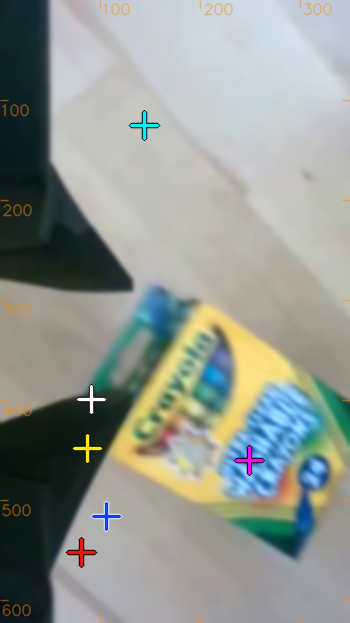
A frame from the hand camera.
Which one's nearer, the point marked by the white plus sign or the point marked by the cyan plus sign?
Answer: the point marked by the white plus sign
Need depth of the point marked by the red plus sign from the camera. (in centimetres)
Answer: 15.3 cm
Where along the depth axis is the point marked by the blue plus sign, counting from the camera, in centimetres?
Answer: 15.6 cm
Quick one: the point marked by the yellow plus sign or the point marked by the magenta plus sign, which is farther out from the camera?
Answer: the point marked by the magenta plus sign
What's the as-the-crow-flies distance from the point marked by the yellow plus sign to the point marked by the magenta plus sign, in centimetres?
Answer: 9.3 cm
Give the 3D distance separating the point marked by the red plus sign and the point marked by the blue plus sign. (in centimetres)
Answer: 1.9 cm
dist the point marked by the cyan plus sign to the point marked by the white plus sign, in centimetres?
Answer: 13.5 cm
